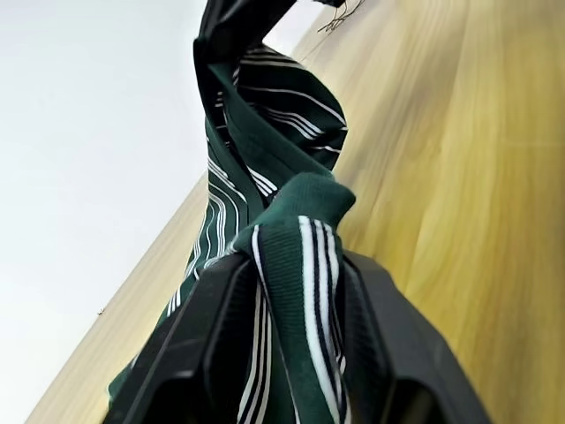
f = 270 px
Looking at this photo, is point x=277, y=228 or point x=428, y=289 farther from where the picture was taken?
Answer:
point x=428, y=289
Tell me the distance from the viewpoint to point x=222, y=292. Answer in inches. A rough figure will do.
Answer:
3
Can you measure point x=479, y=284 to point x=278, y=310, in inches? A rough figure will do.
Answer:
4
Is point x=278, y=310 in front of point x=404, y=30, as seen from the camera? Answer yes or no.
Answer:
yes
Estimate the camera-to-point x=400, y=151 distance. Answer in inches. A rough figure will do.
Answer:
8
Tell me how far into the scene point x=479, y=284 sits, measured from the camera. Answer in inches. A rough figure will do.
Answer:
5
